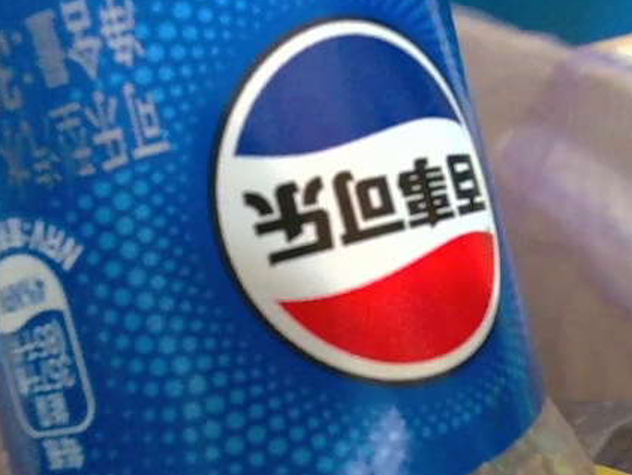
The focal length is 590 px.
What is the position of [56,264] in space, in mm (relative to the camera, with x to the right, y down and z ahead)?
(-23, 2, 53)

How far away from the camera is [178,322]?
0.167 feet

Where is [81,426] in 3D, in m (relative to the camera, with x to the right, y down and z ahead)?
(-0.021, 0.017, 0.052)

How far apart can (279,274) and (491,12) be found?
39.3 cm

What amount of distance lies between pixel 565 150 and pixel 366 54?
14.2cm

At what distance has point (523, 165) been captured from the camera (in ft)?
0.641

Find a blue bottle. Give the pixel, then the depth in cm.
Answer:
(222, 285), 5.1 cm

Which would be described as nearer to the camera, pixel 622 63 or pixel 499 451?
pixel 499 451

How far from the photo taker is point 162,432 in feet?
0.165

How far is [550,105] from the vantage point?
178mm

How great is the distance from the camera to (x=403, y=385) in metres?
0.054

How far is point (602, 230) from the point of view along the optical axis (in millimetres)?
176

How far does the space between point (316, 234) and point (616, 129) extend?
0.144m

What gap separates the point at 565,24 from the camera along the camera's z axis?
421 millimetres

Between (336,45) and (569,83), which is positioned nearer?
(336,45)

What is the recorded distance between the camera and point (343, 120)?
55 millimetres

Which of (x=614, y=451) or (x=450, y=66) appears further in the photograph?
(x=614, y=451)
